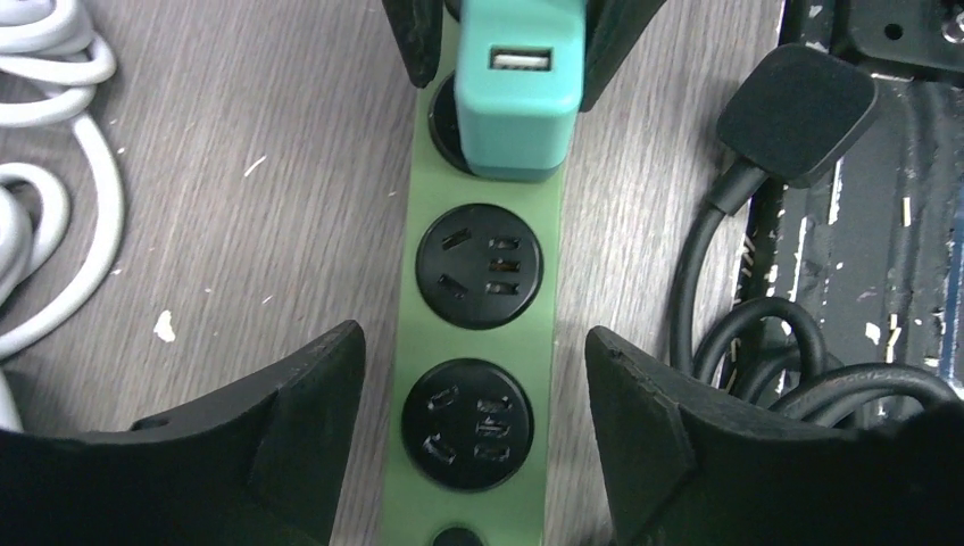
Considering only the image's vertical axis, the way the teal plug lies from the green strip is up.
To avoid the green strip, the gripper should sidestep right.
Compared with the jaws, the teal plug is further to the right in the image.
